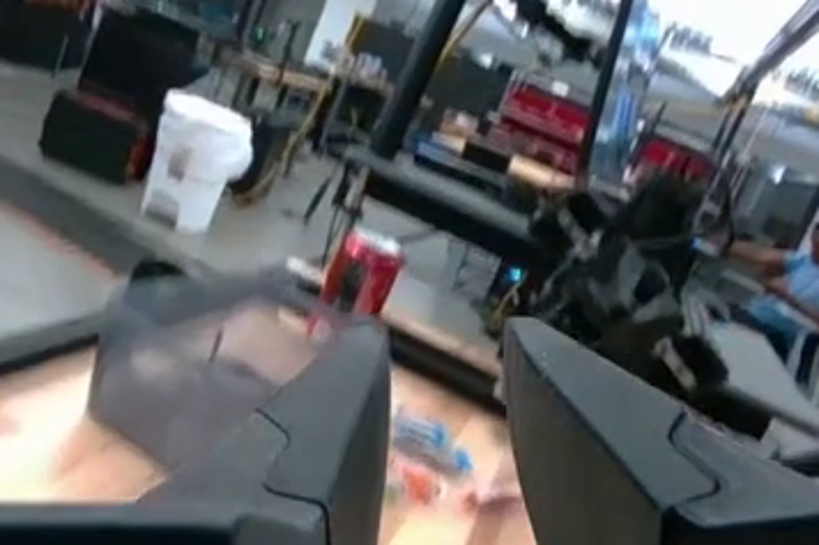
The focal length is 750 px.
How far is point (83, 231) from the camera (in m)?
3.399
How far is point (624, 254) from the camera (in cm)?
57.0
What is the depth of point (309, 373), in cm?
8.5
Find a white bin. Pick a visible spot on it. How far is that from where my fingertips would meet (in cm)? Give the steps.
Where the fingertips would meet: pixel (450, 348), depth ≈ 11.0 cm
White bin: pixel (203, 141), depth ≈ 387.2 cm
Forward = object depth - fingertip depth = 387.2 - 11.0 = 376.2 cm
Right of the fingertips ≈ -93.4 cm
Down from the fingertips ≈ -41.9 cm
Distance = sqrt(forward^2 + right^2 + down^2) = sqrt(376.2^2 + (-93.4)^2 + (-41.9)^2) = 389.9 cm
